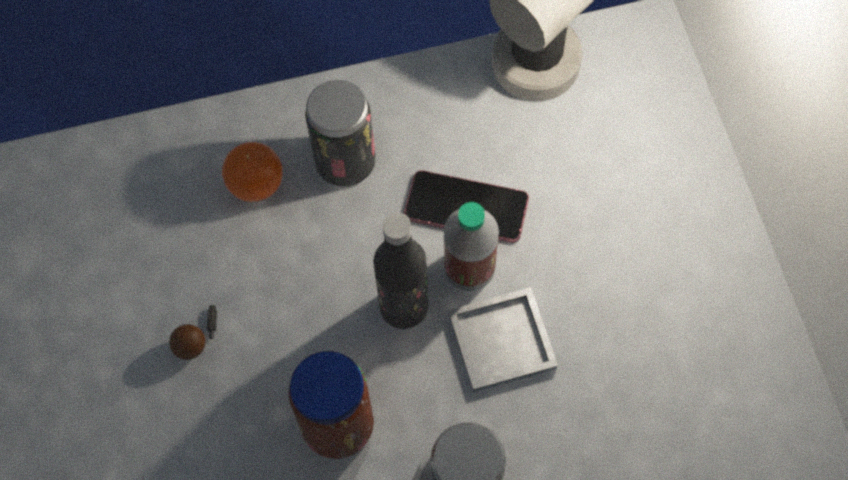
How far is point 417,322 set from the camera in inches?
59.79

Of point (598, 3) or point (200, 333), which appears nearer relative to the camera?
point (200, 333)

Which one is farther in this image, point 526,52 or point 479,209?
point 526,52

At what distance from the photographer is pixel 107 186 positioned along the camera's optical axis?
1613 millimetres

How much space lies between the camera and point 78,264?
1.568m

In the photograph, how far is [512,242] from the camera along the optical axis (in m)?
1.566

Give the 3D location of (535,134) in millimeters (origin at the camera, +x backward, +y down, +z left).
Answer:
(-1632, -136, -144)

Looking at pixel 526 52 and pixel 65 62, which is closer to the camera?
pixel 526 52

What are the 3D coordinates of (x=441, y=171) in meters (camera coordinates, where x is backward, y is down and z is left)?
(-1.612, -0.088, -0.022)

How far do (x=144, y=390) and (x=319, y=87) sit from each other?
416mm

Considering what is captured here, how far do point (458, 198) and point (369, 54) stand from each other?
0.901m

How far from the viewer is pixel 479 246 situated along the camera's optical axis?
1442mm

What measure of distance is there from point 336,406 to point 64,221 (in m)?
0.488

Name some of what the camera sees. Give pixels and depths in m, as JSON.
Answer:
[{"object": "jar", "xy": [331, 404], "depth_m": 1.333}, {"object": "phone", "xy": [454, 191], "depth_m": 1.591}]

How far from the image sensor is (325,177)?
159.3 centimetres

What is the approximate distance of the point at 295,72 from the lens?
2.408 m

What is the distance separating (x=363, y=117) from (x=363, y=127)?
0.017 meters

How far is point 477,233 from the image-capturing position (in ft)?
4.699
